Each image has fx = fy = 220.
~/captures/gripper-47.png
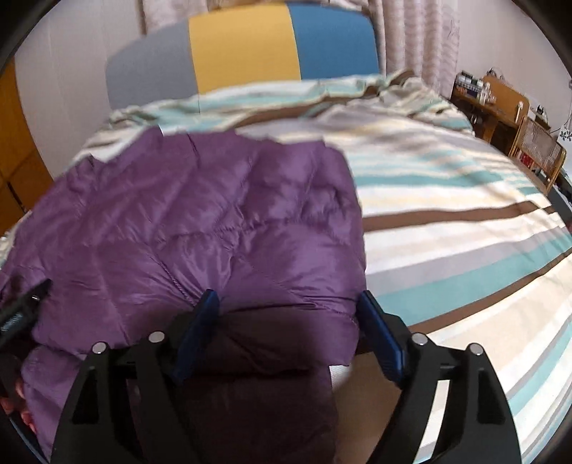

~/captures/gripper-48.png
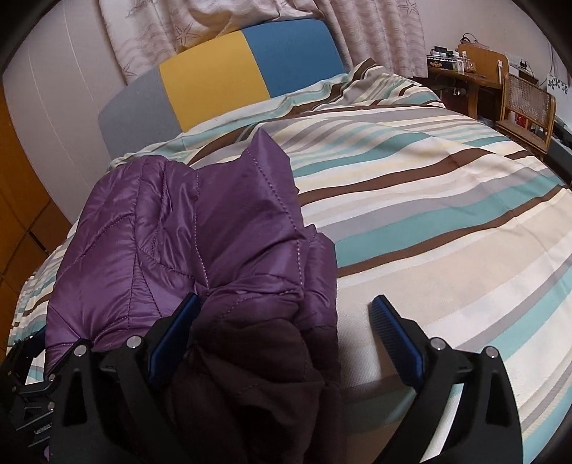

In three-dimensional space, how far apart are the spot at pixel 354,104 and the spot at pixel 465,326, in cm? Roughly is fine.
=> 71 centimeters
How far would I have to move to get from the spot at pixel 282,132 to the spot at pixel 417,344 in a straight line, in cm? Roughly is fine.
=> 30 centimeters
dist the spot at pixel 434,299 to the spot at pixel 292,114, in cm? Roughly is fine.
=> 77 centimeters
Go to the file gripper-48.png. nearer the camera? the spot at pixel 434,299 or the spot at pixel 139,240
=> the spot at pixel 434,299
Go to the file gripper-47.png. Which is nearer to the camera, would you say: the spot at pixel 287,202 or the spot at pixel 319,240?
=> the spot at pixel 319,240
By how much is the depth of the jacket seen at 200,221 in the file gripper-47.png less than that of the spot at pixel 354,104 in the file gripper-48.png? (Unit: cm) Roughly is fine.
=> 45 centimeters
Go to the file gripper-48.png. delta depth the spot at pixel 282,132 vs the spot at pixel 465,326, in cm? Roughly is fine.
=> 20 centimeters
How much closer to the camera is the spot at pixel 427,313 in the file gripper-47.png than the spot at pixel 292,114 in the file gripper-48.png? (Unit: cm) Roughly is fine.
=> 59 centimeters
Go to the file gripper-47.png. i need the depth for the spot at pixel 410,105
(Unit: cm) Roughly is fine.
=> 55 centimeters
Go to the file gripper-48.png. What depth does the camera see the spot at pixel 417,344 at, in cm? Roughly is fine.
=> 7 centimeters
